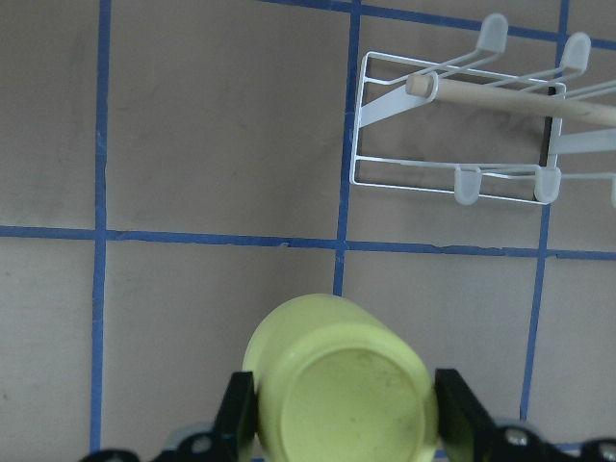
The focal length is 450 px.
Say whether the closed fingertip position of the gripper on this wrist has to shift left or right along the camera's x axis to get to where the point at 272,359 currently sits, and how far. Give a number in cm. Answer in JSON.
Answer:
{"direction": "left", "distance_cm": 2.4}

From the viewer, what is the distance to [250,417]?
0.122 m

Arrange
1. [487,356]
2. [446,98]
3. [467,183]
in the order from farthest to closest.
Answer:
[487,356] > [467,183] > [446,98]

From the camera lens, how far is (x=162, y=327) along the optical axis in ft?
1.481

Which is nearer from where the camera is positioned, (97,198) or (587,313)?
(97,198)

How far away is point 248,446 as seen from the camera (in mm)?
108

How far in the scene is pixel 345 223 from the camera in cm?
47.2

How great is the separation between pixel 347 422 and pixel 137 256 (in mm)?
354

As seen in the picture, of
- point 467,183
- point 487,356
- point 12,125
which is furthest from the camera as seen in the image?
point 487,356

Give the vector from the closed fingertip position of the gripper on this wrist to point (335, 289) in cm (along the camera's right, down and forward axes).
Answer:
(1.5, 0.5, 31.9)

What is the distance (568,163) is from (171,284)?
456mm

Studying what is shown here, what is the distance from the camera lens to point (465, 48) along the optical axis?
474mm

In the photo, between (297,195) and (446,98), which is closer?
(446,98)

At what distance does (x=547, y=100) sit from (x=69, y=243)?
423 millimetres

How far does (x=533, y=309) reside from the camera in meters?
0.523

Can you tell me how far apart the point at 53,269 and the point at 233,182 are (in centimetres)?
19.0

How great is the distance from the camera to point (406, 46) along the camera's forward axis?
46.3 cm

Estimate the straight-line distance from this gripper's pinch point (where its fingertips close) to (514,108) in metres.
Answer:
0.241

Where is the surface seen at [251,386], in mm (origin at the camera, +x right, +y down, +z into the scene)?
(-18, 48, 139)

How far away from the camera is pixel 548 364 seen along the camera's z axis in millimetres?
534

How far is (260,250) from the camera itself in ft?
1.510

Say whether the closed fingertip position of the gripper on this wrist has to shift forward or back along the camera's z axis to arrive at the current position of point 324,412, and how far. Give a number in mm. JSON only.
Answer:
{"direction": "back", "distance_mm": 23}

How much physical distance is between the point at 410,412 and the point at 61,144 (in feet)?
1.333

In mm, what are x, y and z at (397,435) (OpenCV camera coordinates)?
(27, 64, 139)

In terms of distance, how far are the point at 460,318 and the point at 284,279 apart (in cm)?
20.7

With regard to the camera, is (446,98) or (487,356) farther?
(487,356)

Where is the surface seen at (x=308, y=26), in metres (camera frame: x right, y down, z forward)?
(-0.001, -0.203, 0.444)
